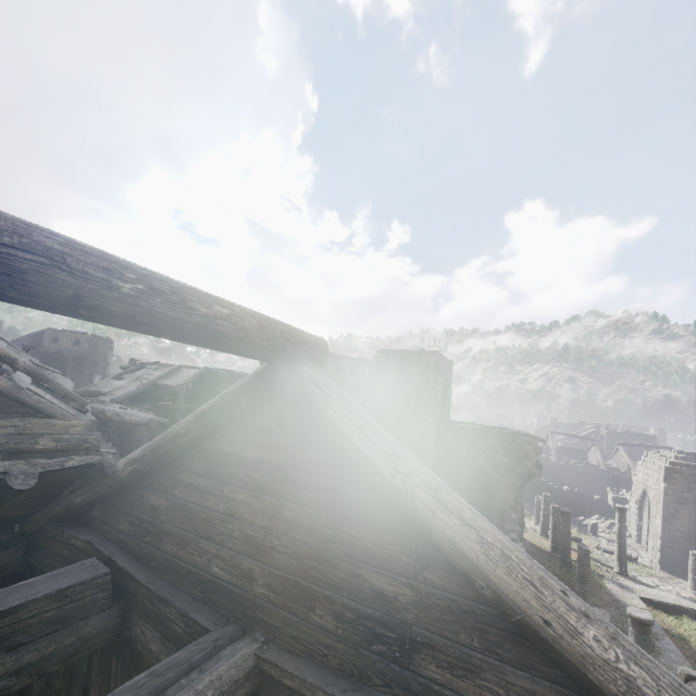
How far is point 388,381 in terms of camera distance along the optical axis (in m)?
23.4

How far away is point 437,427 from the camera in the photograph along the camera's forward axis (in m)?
22.7

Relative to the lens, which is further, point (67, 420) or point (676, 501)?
point (676, 501)

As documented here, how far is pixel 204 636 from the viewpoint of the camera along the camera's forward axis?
312 cm

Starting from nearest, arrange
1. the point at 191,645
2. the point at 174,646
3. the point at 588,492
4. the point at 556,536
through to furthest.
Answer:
the point at 191,645
the point at 174,646
the point at 556,536
the point at 588,492

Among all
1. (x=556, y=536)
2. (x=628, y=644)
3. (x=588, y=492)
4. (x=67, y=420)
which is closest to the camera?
(x=628, y=644)

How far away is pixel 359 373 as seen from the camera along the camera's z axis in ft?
131

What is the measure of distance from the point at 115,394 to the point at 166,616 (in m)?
25.9

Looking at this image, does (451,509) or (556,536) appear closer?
(451,509)

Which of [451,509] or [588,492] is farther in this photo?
[588,492]

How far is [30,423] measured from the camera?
29.9ft

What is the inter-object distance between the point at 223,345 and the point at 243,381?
0.97 meters

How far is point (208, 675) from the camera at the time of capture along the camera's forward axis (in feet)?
8.77

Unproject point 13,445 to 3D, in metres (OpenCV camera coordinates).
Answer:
(-8.41, 2.45, 8.75)

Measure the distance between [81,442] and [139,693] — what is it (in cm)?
928

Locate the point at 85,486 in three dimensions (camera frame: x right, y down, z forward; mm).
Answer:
(-3446, 1819, 4566)

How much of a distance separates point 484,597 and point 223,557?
254 cm

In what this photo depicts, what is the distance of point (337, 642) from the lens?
282 cm

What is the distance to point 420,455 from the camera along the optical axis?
858 inches

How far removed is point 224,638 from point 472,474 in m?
21.0

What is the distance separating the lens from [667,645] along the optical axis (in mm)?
14359

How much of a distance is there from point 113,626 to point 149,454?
6.17 feet

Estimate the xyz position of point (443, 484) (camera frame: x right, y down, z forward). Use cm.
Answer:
(75, 107, 273)
